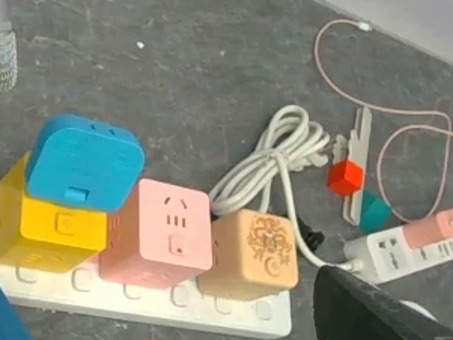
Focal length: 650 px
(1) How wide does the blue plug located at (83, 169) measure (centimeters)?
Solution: Somewhere near 6.8 centimeters.
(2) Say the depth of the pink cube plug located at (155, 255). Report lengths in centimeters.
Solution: 43.5 centimeters from the camera.
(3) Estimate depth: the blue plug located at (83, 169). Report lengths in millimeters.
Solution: 390 millimeters.
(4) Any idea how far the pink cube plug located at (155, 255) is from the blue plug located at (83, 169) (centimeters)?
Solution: Looks like 8.4 centimeters.
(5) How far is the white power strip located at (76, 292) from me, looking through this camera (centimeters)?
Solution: I'd say 46.3 centimeters.
